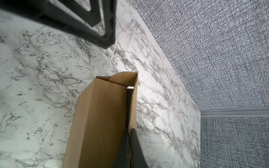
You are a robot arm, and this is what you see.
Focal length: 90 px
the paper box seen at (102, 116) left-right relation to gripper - left
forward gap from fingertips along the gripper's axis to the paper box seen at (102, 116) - 2.1 centimetres
